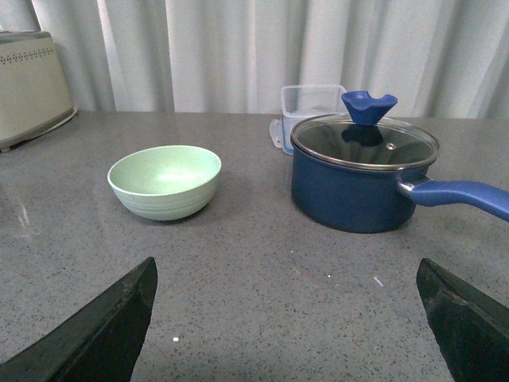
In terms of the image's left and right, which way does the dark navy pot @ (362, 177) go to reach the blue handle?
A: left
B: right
B: right
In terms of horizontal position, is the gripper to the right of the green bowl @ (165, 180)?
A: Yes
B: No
A: Yes
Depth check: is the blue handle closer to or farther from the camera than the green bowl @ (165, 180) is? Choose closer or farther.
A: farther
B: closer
B: closer
